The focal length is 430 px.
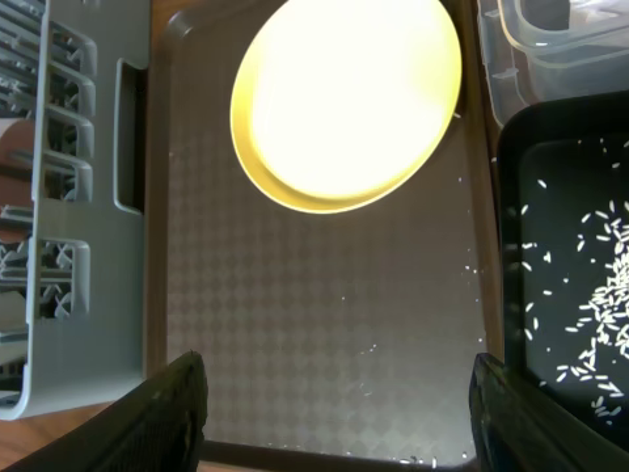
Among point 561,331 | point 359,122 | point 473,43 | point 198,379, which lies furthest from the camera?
point 359,122

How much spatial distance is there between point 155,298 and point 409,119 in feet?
0.886

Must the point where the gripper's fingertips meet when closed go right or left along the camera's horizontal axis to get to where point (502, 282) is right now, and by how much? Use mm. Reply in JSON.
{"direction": "right", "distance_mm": 107}

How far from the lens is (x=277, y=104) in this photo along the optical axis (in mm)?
353

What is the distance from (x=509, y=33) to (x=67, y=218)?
0.343 m

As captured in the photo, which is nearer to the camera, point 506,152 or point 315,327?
point 506,152

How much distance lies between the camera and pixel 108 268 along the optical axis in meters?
0.378

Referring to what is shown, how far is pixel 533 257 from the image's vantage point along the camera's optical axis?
252 millimetres

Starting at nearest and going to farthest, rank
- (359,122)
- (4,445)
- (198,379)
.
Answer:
1. (198,379)
2. (359,122)
3. (4,445)

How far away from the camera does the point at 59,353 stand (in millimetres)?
335

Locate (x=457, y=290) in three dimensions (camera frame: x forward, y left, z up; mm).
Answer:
(271, -93, -35)

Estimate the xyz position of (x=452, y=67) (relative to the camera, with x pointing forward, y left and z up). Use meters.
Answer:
(0.272, -0.090, 0.110)

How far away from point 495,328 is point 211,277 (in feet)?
0.755

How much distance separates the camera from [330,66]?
0.334 metres

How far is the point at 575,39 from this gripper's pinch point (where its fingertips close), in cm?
18.0

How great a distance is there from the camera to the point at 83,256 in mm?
364

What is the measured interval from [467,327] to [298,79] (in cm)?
23.0

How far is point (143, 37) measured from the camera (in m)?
0.444

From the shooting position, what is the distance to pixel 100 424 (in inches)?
2.53

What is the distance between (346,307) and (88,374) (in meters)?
0.221

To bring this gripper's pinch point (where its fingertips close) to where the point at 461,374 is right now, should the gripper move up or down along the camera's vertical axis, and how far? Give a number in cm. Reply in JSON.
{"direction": "down", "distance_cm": 5.3}

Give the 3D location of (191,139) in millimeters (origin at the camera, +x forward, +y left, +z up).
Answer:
(399, 113, 89)

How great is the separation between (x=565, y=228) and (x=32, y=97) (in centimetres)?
57.7

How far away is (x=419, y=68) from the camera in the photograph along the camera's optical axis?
29.4 centimetres

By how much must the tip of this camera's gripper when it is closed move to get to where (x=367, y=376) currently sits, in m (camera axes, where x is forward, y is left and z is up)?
(0.199, -0.033, -0.063)

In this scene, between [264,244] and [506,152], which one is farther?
[264,244]

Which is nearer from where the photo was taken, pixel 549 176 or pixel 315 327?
pixel 549 176
